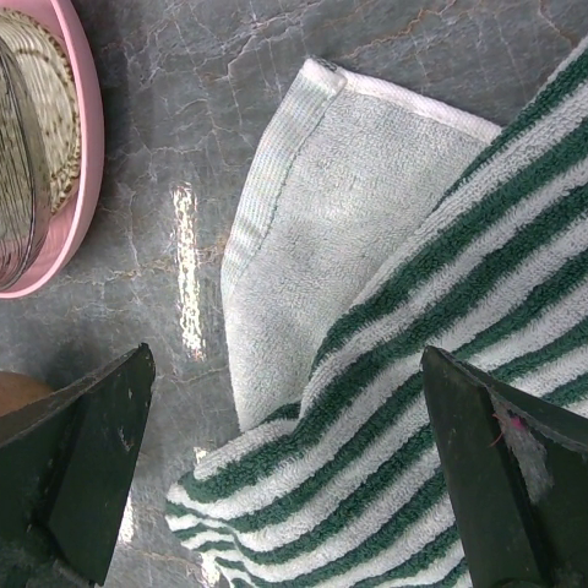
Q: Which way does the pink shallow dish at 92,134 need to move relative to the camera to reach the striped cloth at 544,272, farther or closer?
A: closer
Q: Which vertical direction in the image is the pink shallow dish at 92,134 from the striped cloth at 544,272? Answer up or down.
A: up
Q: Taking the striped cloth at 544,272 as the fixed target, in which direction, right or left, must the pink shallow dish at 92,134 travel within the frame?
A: right
